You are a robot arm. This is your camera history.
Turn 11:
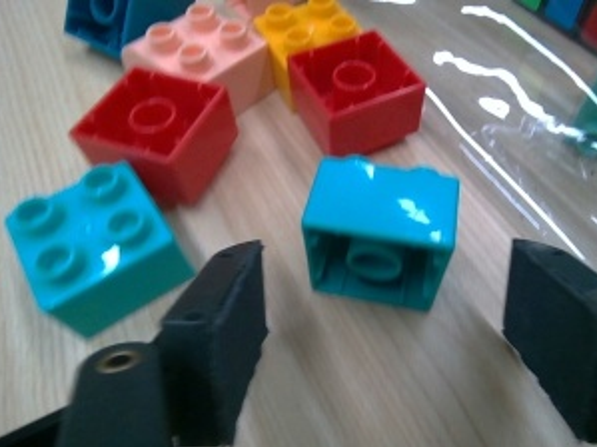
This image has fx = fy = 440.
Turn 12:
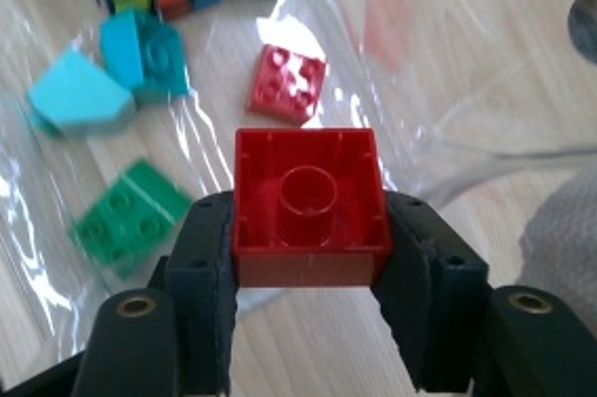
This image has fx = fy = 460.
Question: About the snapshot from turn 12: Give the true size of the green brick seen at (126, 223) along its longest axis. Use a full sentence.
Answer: The estimated length of the green brick seen at (126, 223) is 0.047 m.

